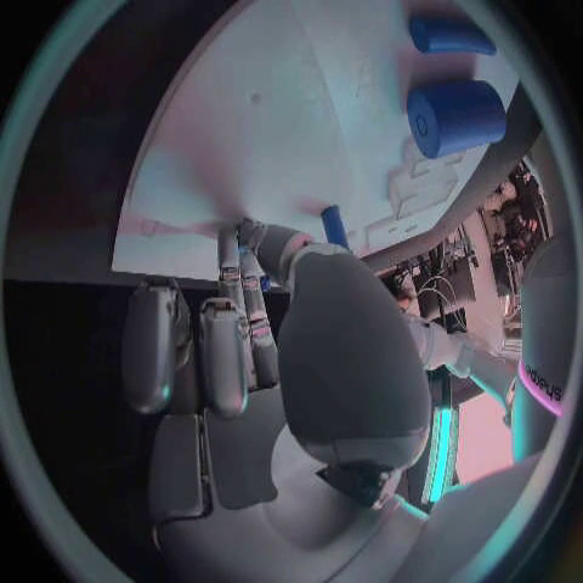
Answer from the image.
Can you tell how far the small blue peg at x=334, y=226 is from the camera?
approx. 121 millimeters
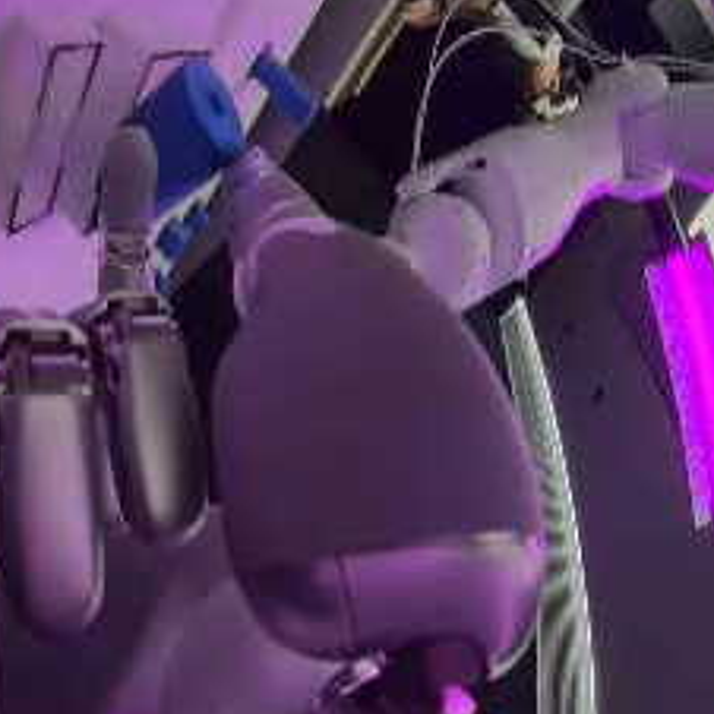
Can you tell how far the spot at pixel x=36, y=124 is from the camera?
approx. 78 millimeters
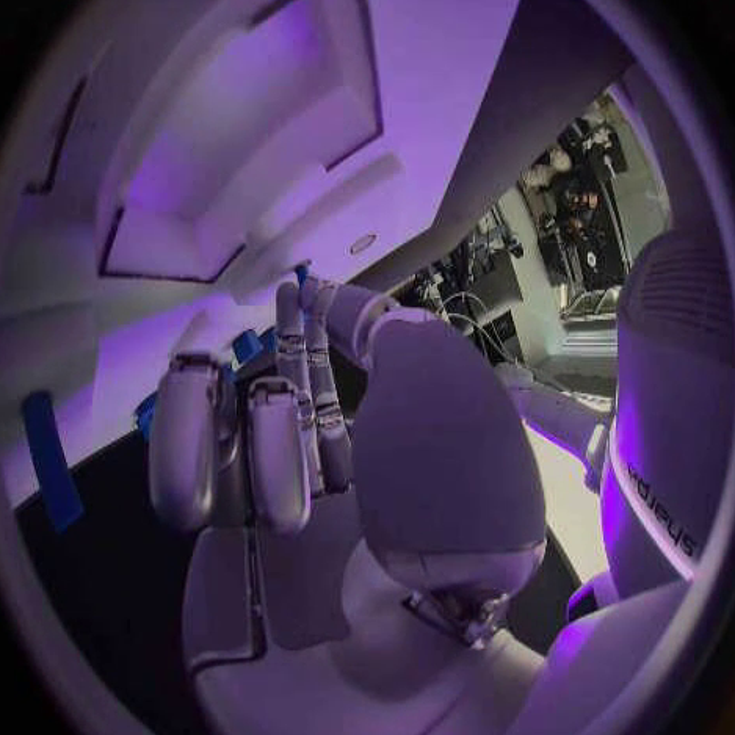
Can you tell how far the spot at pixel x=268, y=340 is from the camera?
approx. 197 millimeters
